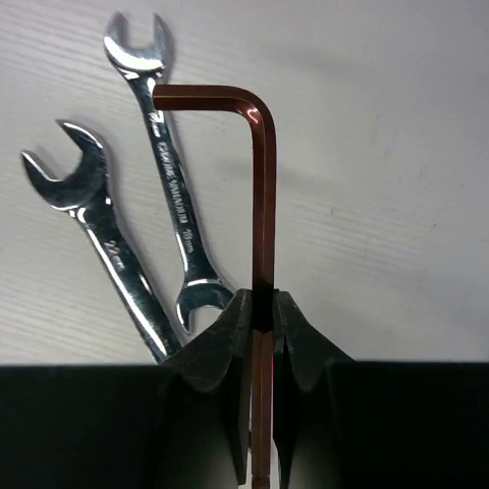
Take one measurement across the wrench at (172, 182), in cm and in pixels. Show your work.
Physical size ≈ 13.6 cm
Endpoints: (137, 49), (206, 306)
Size in pixels = √((206 - 137)² + (306 - 49)²) = 266 px
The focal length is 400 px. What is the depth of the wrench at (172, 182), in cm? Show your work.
Distance from the camera = focal length × physical size / size in pixels = 400 × 13.6 / 266 = 20.5 cm
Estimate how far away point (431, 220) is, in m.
0.214
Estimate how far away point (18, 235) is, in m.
0.213
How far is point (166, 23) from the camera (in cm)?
19.9
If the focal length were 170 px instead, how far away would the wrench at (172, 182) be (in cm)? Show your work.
Distance from the camera = focal length × physical size / size in pixels = 170 × 13.6 / 266 = 8.7 cm
